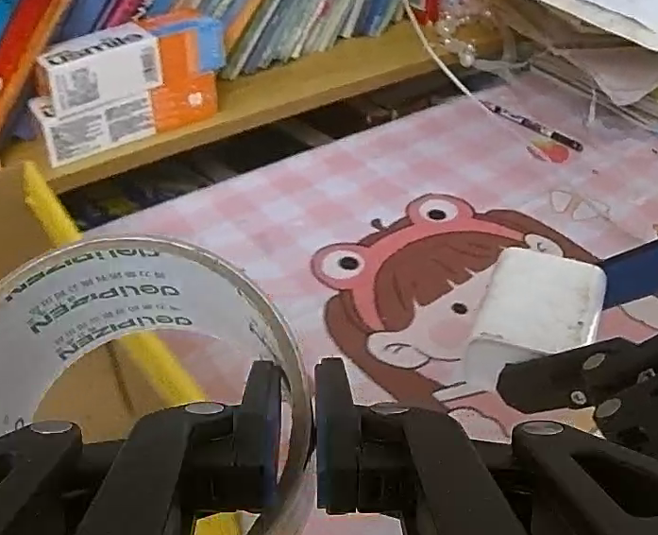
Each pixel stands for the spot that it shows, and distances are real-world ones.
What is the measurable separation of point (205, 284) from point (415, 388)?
10.24 inches

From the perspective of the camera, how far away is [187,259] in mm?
146

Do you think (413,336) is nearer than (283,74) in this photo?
Yes

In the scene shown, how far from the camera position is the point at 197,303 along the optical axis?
155 mm

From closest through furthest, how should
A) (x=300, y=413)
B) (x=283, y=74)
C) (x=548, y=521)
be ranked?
(x=548, y=521)
(x=300, y=413)
(x=283, y=74)

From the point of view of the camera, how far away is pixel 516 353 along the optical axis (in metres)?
0.23

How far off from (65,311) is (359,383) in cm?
25.5

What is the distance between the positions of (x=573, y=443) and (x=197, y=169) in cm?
61.7

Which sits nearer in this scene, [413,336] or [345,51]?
[413,336]

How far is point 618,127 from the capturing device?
626 mm

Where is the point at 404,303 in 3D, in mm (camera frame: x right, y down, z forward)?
(48, 23, 446)

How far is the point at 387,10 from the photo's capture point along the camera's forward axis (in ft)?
2.26

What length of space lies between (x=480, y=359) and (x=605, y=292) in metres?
0.06

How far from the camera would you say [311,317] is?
1.437 ft

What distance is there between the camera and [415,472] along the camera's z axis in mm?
85

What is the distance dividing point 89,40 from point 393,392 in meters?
0.35

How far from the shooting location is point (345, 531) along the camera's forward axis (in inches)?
12.57

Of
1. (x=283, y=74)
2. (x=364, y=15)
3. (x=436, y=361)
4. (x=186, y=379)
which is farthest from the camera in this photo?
(x=364, y=15)

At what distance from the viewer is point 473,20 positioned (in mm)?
721

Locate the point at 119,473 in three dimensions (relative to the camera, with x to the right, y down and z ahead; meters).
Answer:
(-0.026, 0.026, 0.083)

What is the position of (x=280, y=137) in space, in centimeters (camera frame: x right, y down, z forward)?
(-5.2, -14.0, 75.0)

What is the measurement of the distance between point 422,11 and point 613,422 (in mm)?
634

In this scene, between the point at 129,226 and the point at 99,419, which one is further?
the point at 129,226
